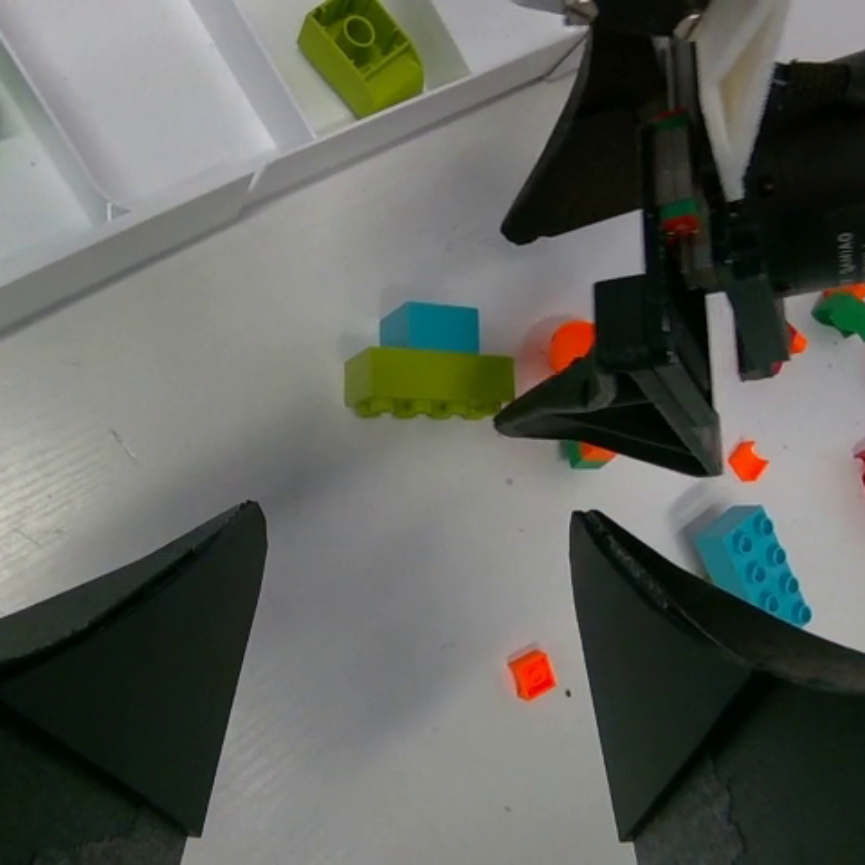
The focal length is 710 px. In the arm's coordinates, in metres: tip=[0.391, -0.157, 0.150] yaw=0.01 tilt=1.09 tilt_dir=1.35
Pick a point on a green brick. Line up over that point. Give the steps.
Green brick: pixel (402, 382)
Spot straight below the gripper: (282, 533)
Offset right in the image: about 0.037 m
Offset up in the image: about 0.058 m
Image right, in the arm's axes = (cos(yaw), sin(yaw)) = (cos(0.01), sin(0.01)) = (1.000, 0.010)
Image up, in the arm's axes = (-sin(yaw), cos(yaw)) = (-0.010, 1.000)
Move = offset right * image right + offset up * image up = 0.037 * (1.000, 0.010) + 0.058 * (-0.010, 1.000) = (0.036, 0.058) m
New position = tip + move = (0.391, -0.157) + (0.036, 0.058) = (0.427, -0.099) m
Length of the move = sqrt(0.036^2 + 0.058^2) = 0.068 m
Lined up before the move (within 0.02 m)? 0.068 >= 0.02, so no
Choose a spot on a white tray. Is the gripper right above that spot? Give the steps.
White tray: pixel (150, 118)
Spot straight below the gripper: (282, 533)
Offset right in the image: about -0.061 m
Offset up in the image: about 0.156 m
Image right, in the arm's axes = (cos(yaw), sin(yaw)) = (cos(0.01), sin(0.01)) = (1.000, 0.010)
Image up, in the arm's axes = (-sin(yaw), cos(yaw)) = (-0.010, 1.000)
Move = offset right * image right + offset up * image up = -0.061 * (1.000, 0.010) + 0.156 * (-0.010, 1.000) = (-0.063, 0.155) m
New position = tip + move = (0.391, -0.157) + (-0.063, 0.155) = (0.328, -0.002) m
Length of the move = sqrt((-0.063)^2 + 0.155^2) = 0.167 m
Lined up (within 0.02 m)? 0.167 >= 0.02, so no
